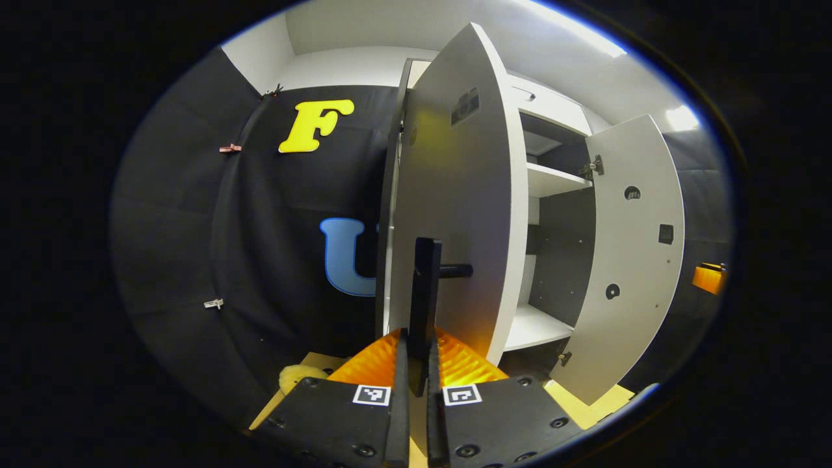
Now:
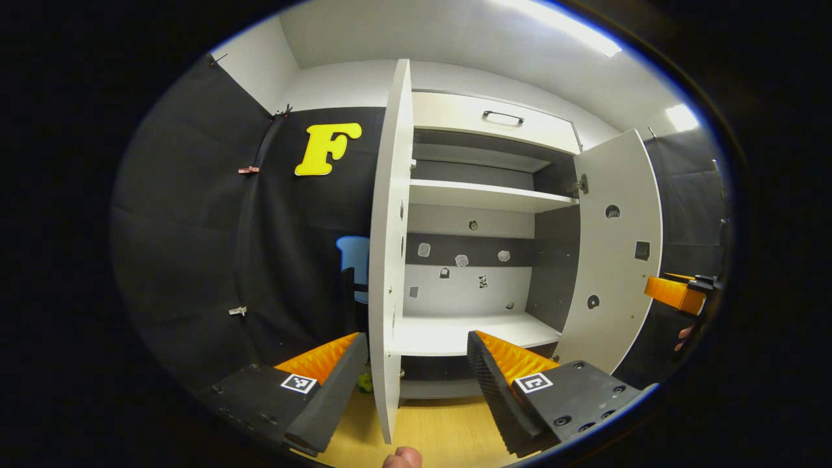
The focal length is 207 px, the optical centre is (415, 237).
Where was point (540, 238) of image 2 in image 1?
[545, 224]
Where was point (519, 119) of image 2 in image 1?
[530, 94]
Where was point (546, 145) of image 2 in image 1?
[560, 123]
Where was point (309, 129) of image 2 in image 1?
[298, 106]
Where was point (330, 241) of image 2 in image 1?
[313, 224]
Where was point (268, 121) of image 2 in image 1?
[256, 101]
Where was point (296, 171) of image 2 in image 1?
[280, 148]
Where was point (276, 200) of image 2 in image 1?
[257, 180]
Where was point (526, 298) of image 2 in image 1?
[530, 290]
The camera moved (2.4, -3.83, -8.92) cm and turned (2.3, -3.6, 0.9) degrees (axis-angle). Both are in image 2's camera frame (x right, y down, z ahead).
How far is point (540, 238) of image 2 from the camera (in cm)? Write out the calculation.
Match in image 1: (545, 224)
Lens distortion: too large to triangulate
Estimated depth ≈ 68.0 cm
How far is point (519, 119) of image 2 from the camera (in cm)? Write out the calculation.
Match in image 1: (530, 94)
Lens distortion: too large to triangulate
Estimated depth ≈ 43.1 cm
